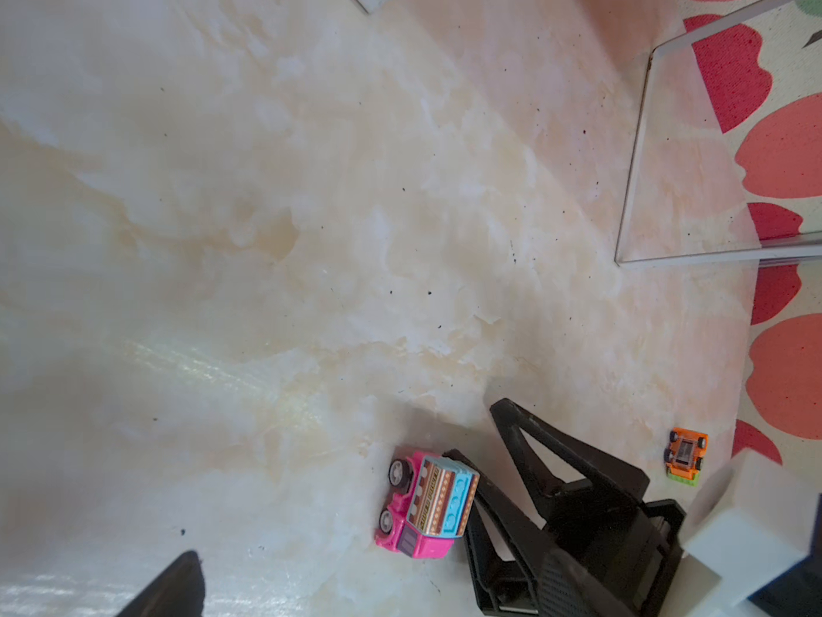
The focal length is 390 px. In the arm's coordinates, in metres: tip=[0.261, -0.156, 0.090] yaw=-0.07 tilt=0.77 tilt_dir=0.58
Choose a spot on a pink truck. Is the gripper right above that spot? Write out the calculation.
Pink truck: pixel (424, 517)
Where the gripper would land: (256, 475)
Gap right in the picture ≈ 0.070 m
Gap up in the picture ≈ -0.027 m
Picture right, in the arm's axes = (cos(yaw), sin(yaw)) = (cos(-0.07), sin(-0.07)) = (0.998, -0.070)
Picture up, in the arm's axes = (-sin(yaw), cos(yaw)) = (0.070, 0.998)
Move = gap right × picture right + gap up × picture up = 0.070 × (0.998, -0.070) + (-0.027) × (0.070, 0.998) = (0.068, -0.032) m
Target = tip + move = (0.261, -0.156) + (0.068, -0.032) = (0.329, -0.188) m
Length of the move = √(0.068² + (-0.032)²) = 0.075 m
Lined up (within 0.02 m)? 0.075 ≥ 0.02, so no
